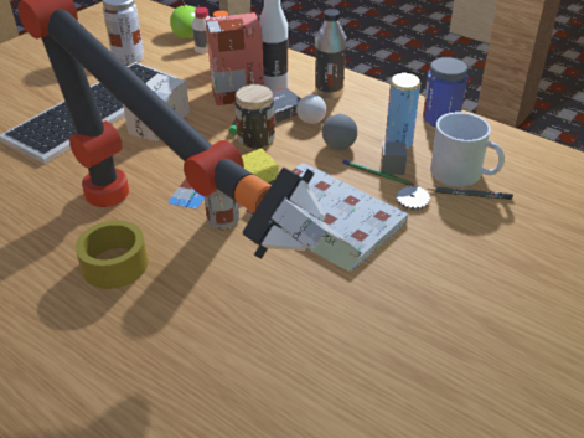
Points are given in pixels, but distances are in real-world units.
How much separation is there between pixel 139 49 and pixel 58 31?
0.556 metres

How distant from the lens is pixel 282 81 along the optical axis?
1.411 m

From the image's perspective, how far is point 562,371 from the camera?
0.883 meters

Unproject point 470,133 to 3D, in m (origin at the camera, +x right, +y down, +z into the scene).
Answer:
(0.316, -0.151, 1.202)

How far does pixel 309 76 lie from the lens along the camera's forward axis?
1481mm

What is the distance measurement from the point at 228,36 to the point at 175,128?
1.443 ft

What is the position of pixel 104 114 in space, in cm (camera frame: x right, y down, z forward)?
(-36.5, -20.3, 133.5)

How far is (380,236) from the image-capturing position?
1060 mm

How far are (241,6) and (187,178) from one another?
1.866 meters

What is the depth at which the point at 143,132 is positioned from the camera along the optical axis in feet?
4.234

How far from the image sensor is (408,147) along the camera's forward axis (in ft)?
4.136

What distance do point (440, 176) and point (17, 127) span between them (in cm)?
79.4

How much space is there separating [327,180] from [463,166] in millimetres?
230

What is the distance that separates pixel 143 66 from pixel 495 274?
88.4 centimetres

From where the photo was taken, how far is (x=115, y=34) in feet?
4.821

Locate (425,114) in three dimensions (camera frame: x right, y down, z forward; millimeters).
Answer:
(260, -202, 1322)

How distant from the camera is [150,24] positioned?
1686 millimetres

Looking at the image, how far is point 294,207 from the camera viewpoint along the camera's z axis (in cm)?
78.0
